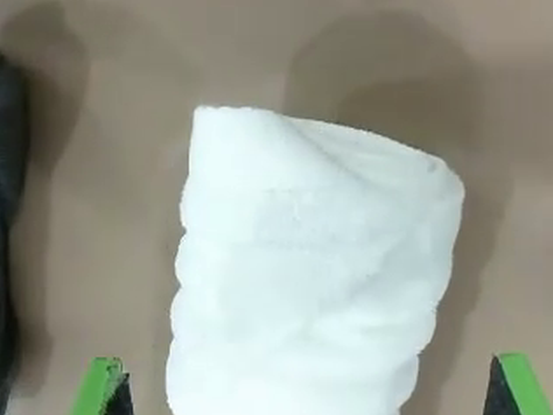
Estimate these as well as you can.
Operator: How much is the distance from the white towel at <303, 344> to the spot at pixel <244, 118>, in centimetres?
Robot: 6.1 centimeters
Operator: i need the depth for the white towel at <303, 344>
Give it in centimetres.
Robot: 16.5 centimeters
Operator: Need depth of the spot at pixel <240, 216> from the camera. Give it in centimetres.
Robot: 16.2 centimeters
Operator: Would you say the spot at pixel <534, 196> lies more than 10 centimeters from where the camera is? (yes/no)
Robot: yes
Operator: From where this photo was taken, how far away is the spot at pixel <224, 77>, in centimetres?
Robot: 23.5 centimeters
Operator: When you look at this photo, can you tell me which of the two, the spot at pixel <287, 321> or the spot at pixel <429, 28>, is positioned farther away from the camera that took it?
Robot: the spot at pixel <429, 28>
